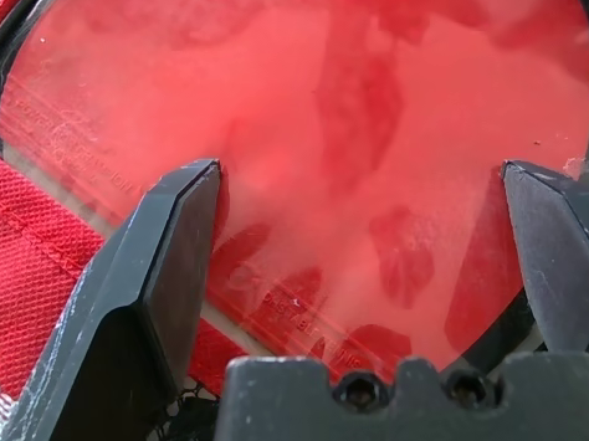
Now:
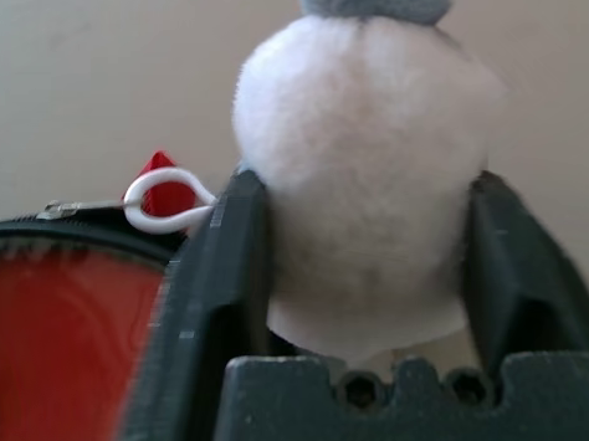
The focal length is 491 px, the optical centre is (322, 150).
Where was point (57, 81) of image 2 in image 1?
out of view
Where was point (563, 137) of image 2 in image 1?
out of view
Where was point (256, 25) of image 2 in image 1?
out of view
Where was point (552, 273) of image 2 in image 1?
on the gripper
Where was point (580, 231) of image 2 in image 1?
out of view
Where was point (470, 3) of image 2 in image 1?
out of view
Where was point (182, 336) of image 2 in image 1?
on the gripper
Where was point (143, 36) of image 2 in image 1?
out of view
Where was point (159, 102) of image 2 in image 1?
out of view
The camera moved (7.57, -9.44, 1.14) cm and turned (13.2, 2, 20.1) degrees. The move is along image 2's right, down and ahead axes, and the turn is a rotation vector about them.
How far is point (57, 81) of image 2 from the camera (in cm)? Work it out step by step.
In image 1: out of view, so can't triangulate
Depth ≈ 22.1 cm
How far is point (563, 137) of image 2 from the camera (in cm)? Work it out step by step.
In image 1: out of view, so can't triangulate
Depth ≈ 17.6 cm
